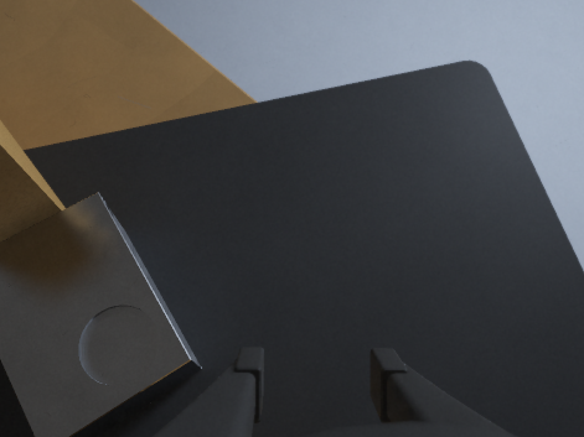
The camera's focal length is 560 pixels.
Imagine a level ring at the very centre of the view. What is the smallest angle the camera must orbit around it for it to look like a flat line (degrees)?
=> 71 degrees.
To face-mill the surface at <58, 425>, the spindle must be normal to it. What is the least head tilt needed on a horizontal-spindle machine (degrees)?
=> 90 degrees.
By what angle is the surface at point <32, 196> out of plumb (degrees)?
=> 0 degrees.
